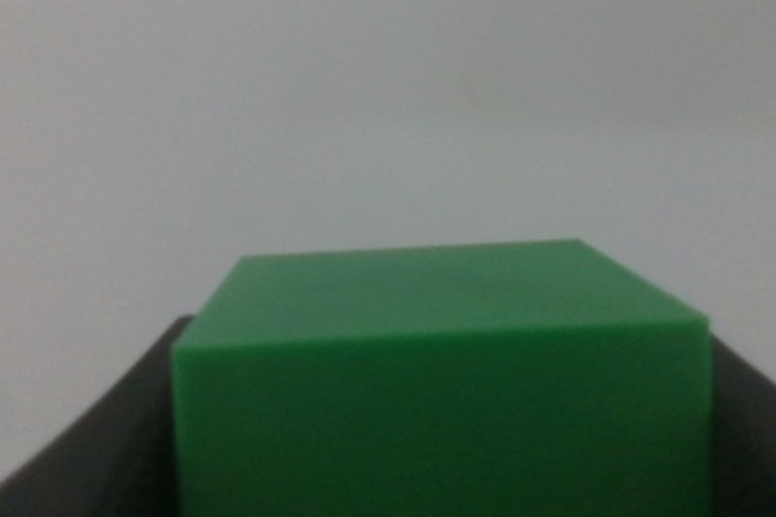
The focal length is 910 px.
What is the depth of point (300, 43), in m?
0.222
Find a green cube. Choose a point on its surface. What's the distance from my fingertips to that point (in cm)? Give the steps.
Where the fingertips would meet: at (446, 377), depth ≈ 11.9 cm
Green cube: at (469, 382), depth ≈ 9.3 cm
Ahead = object depth − fingertip depth = 9.3 − 11.9 = -2.6 cm
Right of the fingertips ≈ 0.1 cm
Down from the fingertips ≈ -0.6 cm
Straight-line distance = √(ahead² + right² + down²) = √((-2.6)² + 0.1² + (-0.6)²) = 2.7 cm
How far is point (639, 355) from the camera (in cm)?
9.6
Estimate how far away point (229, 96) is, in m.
0.220
